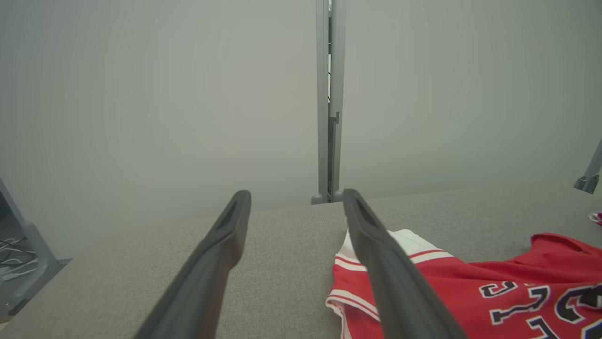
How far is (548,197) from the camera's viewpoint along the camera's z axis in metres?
0.453

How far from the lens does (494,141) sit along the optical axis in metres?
0.749

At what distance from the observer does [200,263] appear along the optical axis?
66mm

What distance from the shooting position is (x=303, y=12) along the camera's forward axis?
1.821 feet

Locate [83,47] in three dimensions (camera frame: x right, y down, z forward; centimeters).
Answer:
(-53.3, -32.4, 53.1)

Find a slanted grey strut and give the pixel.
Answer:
[590, 172]

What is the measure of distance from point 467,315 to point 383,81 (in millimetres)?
605

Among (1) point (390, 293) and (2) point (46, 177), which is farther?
(2) point (46, 177)

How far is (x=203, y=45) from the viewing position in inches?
22.17

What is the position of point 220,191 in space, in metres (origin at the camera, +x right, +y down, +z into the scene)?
(-0.256, 0.037, 0.734)

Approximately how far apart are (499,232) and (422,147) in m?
0.444

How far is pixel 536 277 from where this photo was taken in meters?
0.233

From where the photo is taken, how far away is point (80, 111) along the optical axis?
59.1 centimetres

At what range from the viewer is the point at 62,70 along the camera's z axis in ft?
1.786

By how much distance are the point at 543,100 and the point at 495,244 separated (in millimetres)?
714

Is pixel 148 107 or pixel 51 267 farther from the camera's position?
pixel 51 267

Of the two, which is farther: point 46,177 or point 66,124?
point 46,177

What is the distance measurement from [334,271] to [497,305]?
159 millimetres
